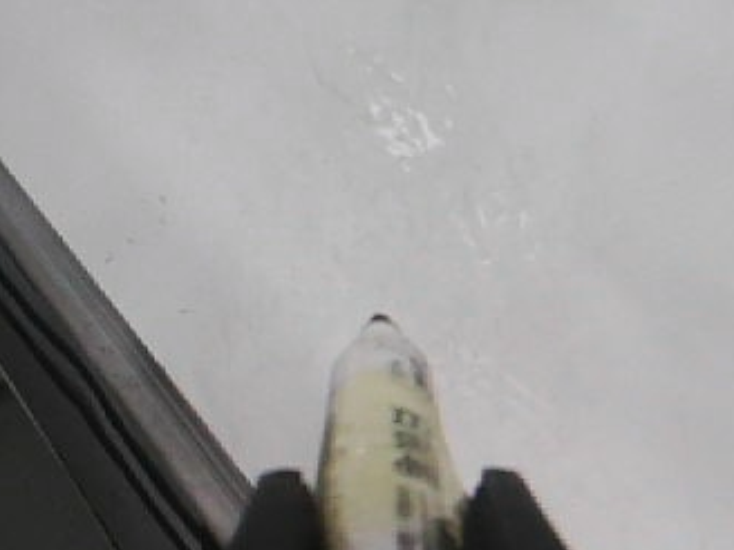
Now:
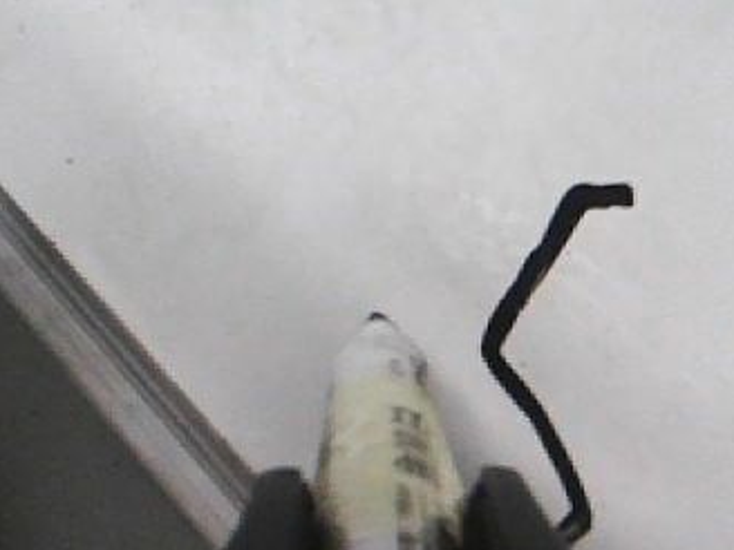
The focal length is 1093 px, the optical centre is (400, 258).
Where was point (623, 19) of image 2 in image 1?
[553, 241]
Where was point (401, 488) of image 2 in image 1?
moved
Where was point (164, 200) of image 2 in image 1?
[247, 341]
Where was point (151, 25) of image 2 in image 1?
[253, 226]
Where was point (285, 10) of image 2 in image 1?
[345, 221]
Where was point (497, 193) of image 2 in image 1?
[470, 344]
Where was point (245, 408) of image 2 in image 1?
hidden
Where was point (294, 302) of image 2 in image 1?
hidden
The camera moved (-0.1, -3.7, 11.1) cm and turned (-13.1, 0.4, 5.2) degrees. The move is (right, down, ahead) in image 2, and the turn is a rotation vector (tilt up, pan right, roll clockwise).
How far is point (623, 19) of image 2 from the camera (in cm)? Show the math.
Match in image 1: (553, 241)
Lens distortion: small
With the camera's turn undone = (553, 241) rotated by (13.1, -0.4, -5.2) degrees = (536, -28)
Shift in x = 536 - 623 = -87 px
Pixels from centre = 536 - 400 = 136 px
Depth = (focal length * move right - pixels from centre * move ahead) / shift = (1093 * (-0.1) - 136 * 11.1) / (-87) = (-109.3 - 1509.6) / (-87) = -1618.9 / (-87) = 18.6 cm
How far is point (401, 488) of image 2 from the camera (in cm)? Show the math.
Match in image 1: it moved, so can't triangulate
Depth: about 11.6 cm
